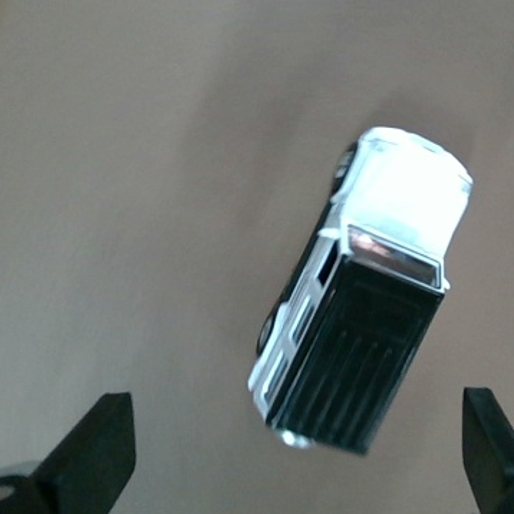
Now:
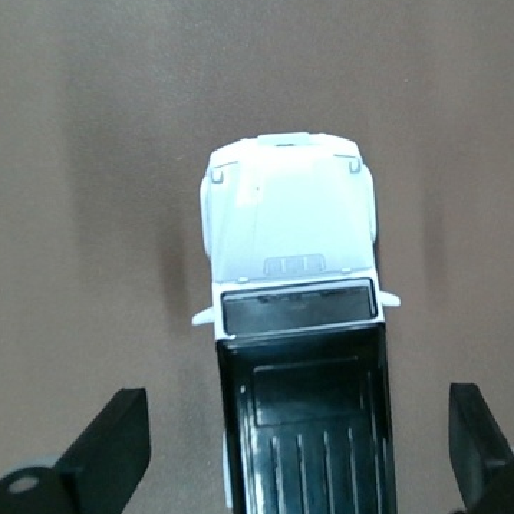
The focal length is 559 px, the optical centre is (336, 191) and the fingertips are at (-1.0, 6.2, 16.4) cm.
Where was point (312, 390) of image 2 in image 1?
[382, 313]
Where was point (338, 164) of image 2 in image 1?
[455, 180]
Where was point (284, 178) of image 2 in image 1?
[420, 172]
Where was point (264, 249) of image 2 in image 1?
[386, 210]
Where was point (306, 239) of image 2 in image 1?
[413, 218]
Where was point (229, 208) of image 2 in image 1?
[377, 172]
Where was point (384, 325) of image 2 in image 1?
[442, 296]
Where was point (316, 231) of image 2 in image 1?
[421, 216]
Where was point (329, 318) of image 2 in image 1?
[410, 274]
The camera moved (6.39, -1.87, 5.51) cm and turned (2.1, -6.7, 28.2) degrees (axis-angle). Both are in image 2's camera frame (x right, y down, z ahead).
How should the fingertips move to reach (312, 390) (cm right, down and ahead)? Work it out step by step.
Match in image 1: (382, 313)
Lens distortion: small
With the camera's turn undone = (382, 313) rotated by (-2.1, 6.7, -28.2) degrees = (506, 283)
Disparity in x = 506 - 312 = 194 px
Pixels from centre = 506 - 336 = 170 px
Depth = (focal length * move right - pixels from centre * move ahead) / disparity = (559 * 6.39 - 170 * 5.51) / 194 = (3572.01 - 936.7) / 194 = 2635.31 / 194 = 13.6 cm
Right of the camera = (x - centre x) * depth / focal length = (312 - 336) * 13.6 / 559 = -0.6 cm
Down from the camera = (y - centre y) * depth / focal length = (390 - 191) * 13.6 / 559 = 4.8 cm
Offset = (right, down, depth) - fingertips = (-0.6, 4.8, 13.6) - (-1.0, 6.2, 16.4) = (0.4, -1.4, -2.8) cm
Between the fingers? maybe
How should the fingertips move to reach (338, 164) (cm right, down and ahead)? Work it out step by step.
Match in image 1: (455, 180)
Lens distortion: small
With the camera's turn undone = (455, 180) rotated by (-2.1, 6.7, -28.2) degrees = (507, 127)
Disparity in x = 507 - 338 = 169 px
Pixels from centre = 507 - 336 = 171 px
Depth = (focal length * move right - pixels from centre * move ahead) / disparity = (559 * 6.39 - 171 * 5.51) / 169 = (3572.01 - 942.21) / 169 = 2629.8 / 169 = 15.6 cm
Right of the camera = (x - centre x) * depth / focal length = (338 - 336) * 15.6 / 559 = 0.1 cm
Down from the camera = (y - centre y) * depth / focal length = (164 - 191) * 15.6 / 559 = -0.8 cm
Offset = (right, down, depth) - fingertips = (0.1, -0.8, 15.6) - (-1.0, 6.2, 16.4) = (1.1, -7.0, -0.8) cm
Between the fingers? no
